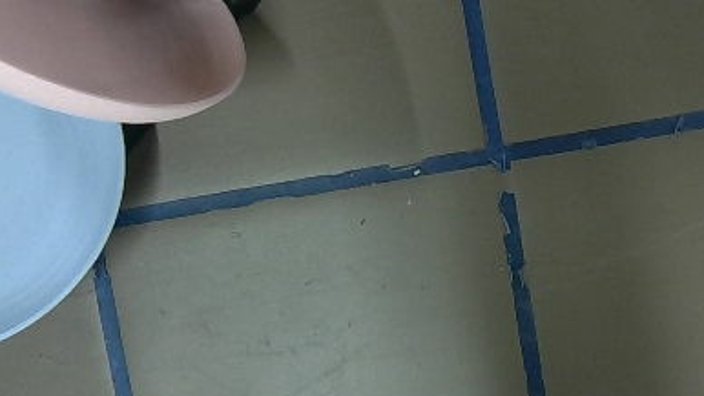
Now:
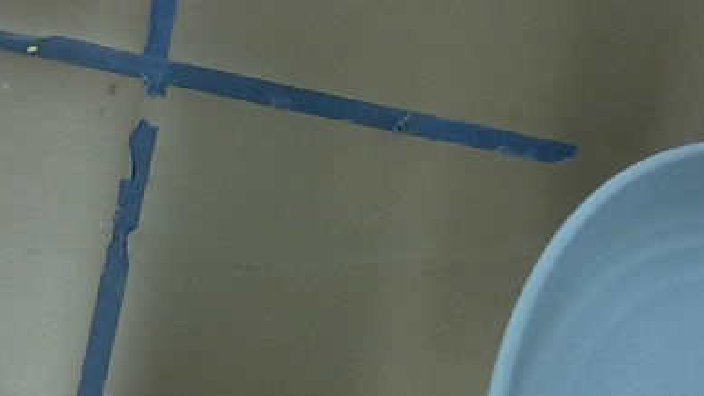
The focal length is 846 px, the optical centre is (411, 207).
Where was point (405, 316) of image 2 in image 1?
out of view
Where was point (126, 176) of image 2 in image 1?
[506, 231]
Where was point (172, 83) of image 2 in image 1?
[513, 158]
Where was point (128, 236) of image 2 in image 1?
[521, 270]
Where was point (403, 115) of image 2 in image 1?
[678, 119]
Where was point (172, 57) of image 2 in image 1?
[506, 142]
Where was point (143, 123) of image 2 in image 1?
[503, 193]
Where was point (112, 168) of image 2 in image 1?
[494, 230]
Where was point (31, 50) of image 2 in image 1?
[416, 172]
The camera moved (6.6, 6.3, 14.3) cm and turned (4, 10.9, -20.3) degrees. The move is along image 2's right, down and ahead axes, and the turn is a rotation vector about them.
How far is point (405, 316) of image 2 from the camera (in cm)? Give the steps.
Same point in image 1: out of view, so can't triangulate
Depth ≈ 36.9 cm
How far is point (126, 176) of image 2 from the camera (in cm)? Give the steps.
Same point in image 1: (506, 231)
Lens distortion: small
Corrected for the turn = (506, 231) rotated by (-4, -10.9, 20.3) degrees = (323, 292)
Parallax in x = 323 - 126 = 197 px
Pixels from centre = 323 - 411 = -88 px
Depth = (focal length · move right - pixels from centre · move ahead) / parallax = (846 · 6.6 - (-88) · 14.3) / 197 = (5583.6 - (-1258.4)) / 197 = 6842 / 197 = 34.7 cm
